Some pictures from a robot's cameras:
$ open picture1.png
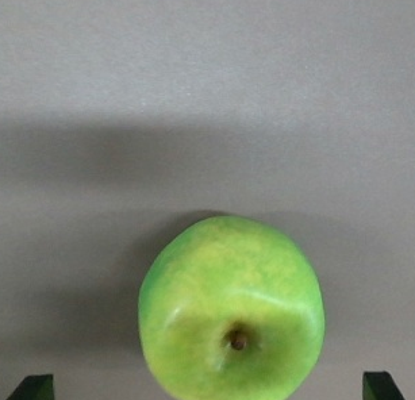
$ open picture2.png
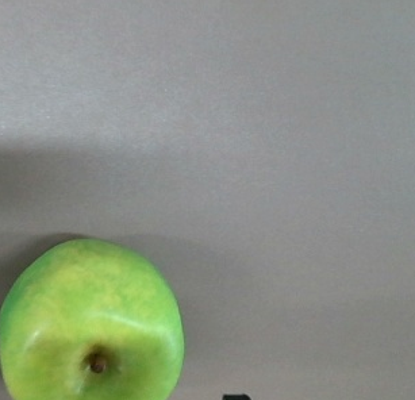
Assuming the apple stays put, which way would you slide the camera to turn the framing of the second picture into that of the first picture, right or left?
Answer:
left
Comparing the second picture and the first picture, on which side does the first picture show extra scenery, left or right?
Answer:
left
